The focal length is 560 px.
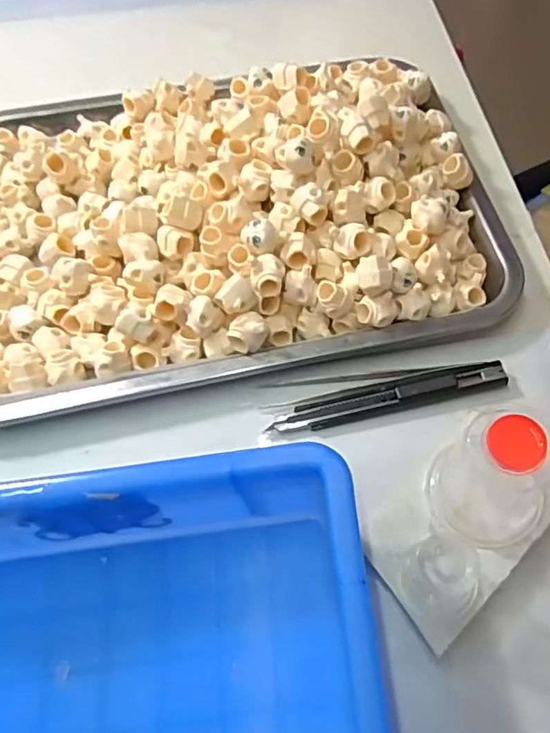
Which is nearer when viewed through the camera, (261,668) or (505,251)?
(261,668)

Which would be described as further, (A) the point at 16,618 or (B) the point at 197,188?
(B) the point at 197,188

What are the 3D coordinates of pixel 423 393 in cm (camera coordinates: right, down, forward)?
(8.7, 1.7, 30.9)

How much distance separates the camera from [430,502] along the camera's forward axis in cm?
27.1

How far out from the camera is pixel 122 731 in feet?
0.793

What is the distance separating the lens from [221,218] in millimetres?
338

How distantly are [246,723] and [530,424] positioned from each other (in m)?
0.181

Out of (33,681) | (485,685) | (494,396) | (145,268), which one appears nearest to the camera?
(485,685)

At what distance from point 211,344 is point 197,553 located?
11.7cm

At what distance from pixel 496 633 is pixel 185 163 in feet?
1.072

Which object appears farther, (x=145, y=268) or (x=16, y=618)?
(x=145, y=268)

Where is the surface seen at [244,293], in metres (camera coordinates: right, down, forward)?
(-0.013, -0.037, 0.319)

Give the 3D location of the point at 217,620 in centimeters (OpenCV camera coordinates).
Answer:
(-2.6, 12.5, 26.5)

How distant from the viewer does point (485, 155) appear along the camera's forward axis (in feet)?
1.378

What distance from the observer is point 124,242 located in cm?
35.5

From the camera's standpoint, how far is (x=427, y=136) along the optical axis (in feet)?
1.289

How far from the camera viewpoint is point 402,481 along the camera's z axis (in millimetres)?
280

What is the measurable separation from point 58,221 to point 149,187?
0.062 metres

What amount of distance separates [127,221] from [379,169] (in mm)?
154

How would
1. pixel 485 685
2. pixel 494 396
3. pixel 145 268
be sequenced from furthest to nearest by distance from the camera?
pixel 145 268
pixel 494 396
pixel 485 685

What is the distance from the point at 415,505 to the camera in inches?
10.69

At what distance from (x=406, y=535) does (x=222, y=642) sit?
4.01 inches

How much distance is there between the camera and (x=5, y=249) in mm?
390
